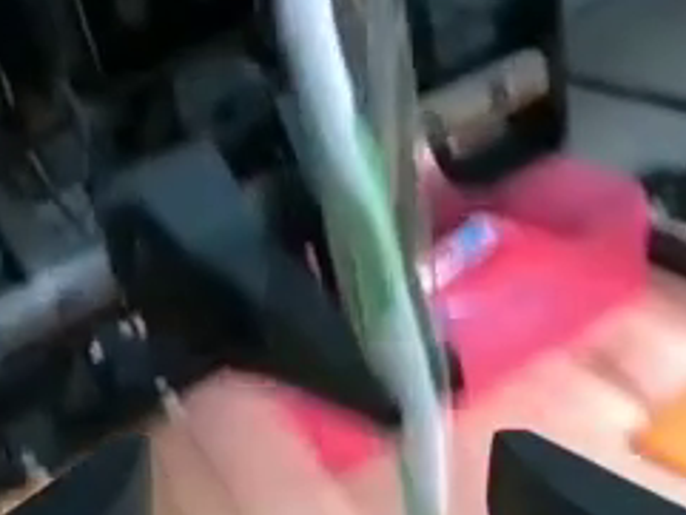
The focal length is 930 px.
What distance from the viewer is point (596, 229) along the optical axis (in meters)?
0.573

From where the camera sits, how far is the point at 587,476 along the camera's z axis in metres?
0.092

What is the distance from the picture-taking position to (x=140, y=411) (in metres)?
0.655

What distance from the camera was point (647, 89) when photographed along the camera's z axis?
2.927 m

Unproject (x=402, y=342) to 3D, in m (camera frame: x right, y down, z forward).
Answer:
(0.009, 0.014, 0.151)

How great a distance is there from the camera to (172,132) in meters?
0.220

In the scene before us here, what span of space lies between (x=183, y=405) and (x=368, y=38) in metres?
0.562

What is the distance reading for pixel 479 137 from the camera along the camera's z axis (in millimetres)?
262

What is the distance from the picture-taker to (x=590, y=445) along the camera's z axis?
1.646 feet

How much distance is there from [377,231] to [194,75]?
4.28 inches

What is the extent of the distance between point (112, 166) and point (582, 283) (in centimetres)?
42.0

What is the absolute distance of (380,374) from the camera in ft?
0.519

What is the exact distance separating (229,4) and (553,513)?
0.574 feet

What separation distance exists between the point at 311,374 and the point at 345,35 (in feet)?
0.230

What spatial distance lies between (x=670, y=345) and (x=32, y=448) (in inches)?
16.90

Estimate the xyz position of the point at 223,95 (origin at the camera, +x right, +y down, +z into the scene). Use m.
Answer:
(-0.030, -0.040, 0.227)

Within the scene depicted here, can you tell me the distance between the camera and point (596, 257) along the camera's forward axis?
0.574 metres

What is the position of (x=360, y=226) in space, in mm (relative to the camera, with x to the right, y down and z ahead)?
(2, -5, 138)
